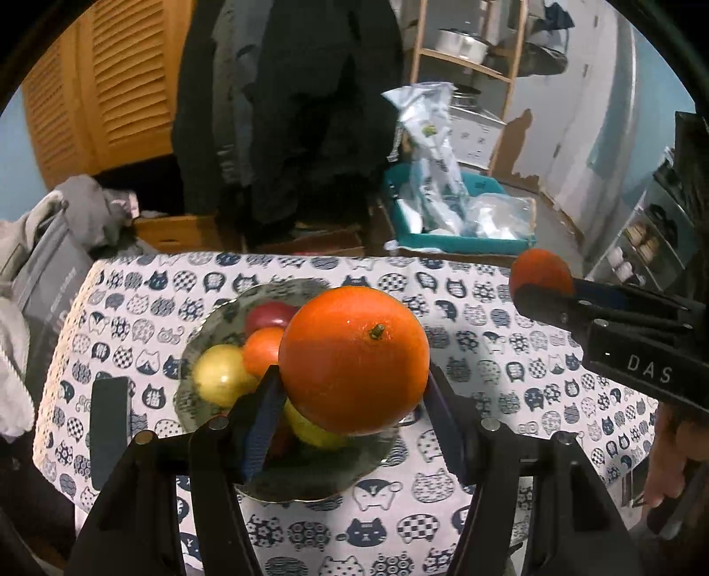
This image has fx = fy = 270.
<question>I'd like to know which is nearer the camera: the smaller orange fruit at (x=262, y=350) or the dark red apple at (x=268, y=315).</question>
<answer>the smaller orange fruit</answer>
<question>What distance is the small green stem at (x=377, y=332) from the camera at?</question>
<answer>3.7 in</answer>
<question>I'd like the distance from the camera to the grey-green scalloped plate at (x=200, y=346).</question>
<answer>10.6 in</answer>
<question>From this vantage point, how far off is the yellow lemon at (x=222, y=375)?</question>
<answer>9.3 in</answer>
